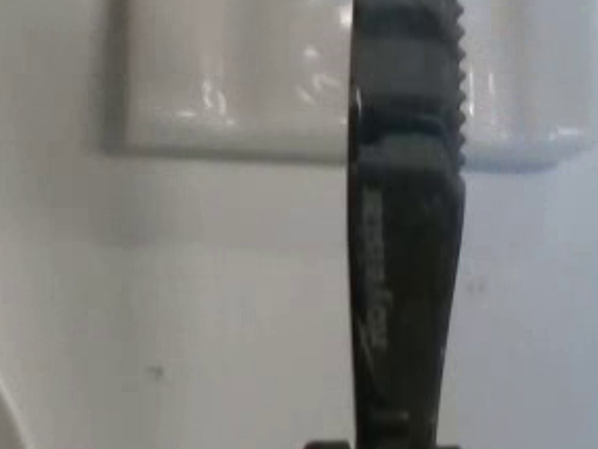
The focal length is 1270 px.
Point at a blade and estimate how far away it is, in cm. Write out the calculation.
Pixel: (403, 150)
Edge pixels: (349, 134), (460, 134)
Apparent size = 460 − 349 = 111 px
Actual size ≈ 1.5 cm
Distance = focal length × actual size / apparent size = 1270 × 1.5 / 111 = 17.2 cm
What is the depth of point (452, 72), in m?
0.169
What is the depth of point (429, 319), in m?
0.173
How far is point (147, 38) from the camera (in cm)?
26.5
